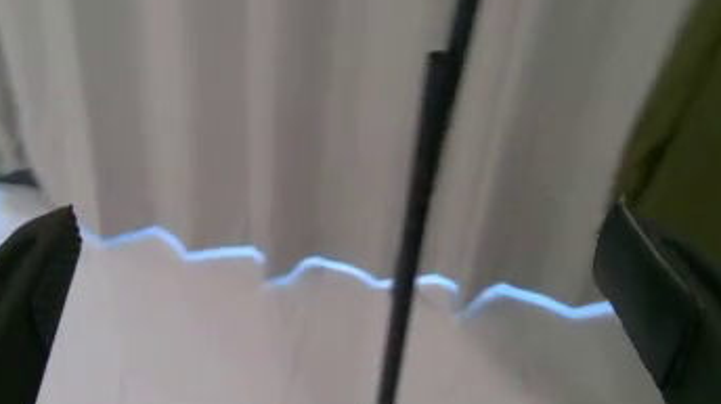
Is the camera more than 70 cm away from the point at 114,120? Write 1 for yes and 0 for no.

1

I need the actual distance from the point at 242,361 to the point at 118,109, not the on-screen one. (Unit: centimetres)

Best guess: 58.0 cm.

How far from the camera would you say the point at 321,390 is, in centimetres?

Its depth is about 125.0 cm.

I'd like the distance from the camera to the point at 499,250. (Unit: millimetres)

Approximately 1459 mm.

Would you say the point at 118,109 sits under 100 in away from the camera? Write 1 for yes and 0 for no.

1

